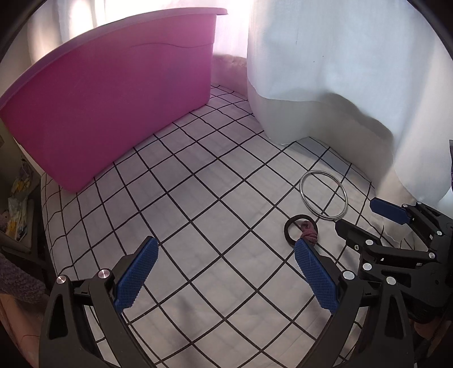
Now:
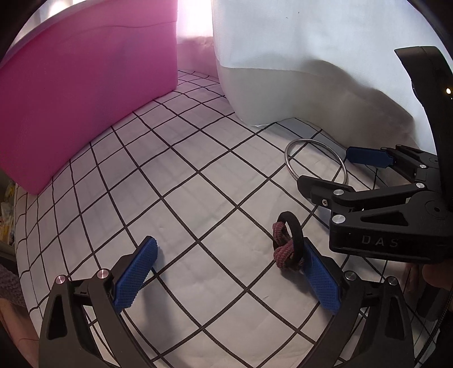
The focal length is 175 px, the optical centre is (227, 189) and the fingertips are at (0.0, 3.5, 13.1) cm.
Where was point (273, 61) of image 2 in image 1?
[299, 94]
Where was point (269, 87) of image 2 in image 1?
[294, 115]
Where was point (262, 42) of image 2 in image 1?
[293, 80]
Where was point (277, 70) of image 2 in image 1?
[301, 101]
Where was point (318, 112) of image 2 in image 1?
[329, 134]
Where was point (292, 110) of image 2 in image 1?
[309, 132]
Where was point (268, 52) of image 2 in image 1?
[296, 88]
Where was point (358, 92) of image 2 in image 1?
[360, 120]
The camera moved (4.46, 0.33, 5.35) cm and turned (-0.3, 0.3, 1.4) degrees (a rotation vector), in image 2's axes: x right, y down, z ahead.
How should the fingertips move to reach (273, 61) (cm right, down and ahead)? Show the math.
Same point in image 1: (299, 94)
Lens distortion: too large to triangulate
Estimated depth ~ 14.1 cm
Right of the camera ~ 4.8 cm
Down from the camera ~ -13.4 cm
Offset = (right, down, depth) - fingertips = (4.8, -13.4, 14.1) - (0.0, 3.5, 13.1) = (4.8, -16.9, 1.0) cm
Between the fingers? no
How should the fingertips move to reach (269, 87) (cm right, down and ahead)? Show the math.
Same point in image 1: (294, 115)
Lens distortion: too large to triangulate
Estimated depth ~ 16.4 cm
Right of the camera ~ 4.6 cm
Down from the camera ~ -11.2 cm
Offset = (right, down, depth) - fingertips = (4.6, -11.2, 16.4) - (0.0, 3.5, 13.1) = (4.6, -14.7, 3.3) cm
Between the fingers? no
